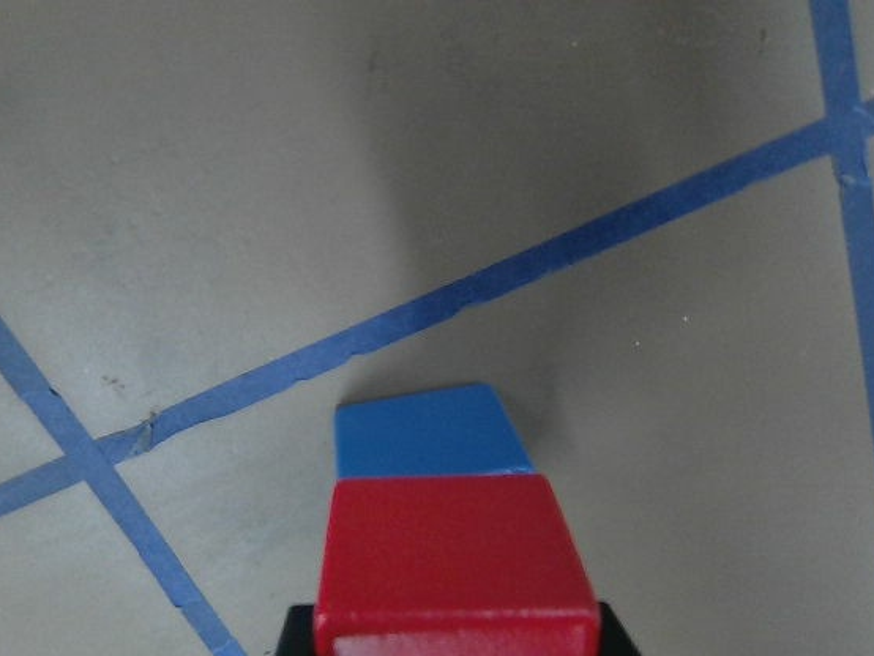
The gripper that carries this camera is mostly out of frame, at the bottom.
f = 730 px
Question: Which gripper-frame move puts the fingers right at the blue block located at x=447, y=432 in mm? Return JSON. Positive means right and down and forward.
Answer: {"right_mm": 3, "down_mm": -38, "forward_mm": 44}

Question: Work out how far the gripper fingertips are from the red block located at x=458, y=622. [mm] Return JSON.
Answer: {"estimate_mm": 33}

